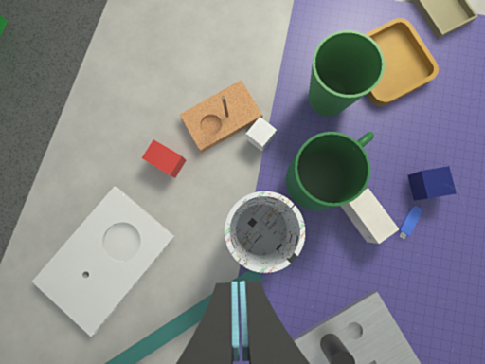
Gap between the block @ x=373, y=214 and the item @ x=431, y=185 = 5.6 centimeters
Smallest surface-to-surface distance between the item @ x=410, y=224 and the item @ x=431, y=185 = 0.7 centimeters
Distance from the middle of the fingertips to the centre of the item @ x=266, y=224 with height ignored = 2.7 centimeters
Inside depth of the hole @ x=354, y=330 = 0.8 centimeters
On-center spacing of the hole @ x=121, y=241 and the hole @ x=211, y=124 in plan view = 20.5 centimeters
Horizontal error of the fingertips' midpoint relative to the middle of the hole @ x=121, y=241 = 17.4 centimeters
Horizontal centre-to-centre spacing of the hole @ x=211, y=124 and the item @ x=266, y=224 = 16.4 centimeters
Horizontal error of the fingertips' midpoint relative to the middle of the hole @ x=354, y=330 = 17.6 centimeters
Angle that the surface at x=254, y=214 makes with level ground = 0 degrees
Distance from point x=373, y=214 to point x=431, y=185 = 8.7 centimeters
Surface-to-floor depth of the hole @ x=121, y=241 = 0.7 centimeters
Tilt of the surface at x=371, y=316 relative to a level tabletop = 0 degrees
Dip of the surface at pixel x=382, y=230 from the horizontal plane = 0 degrees
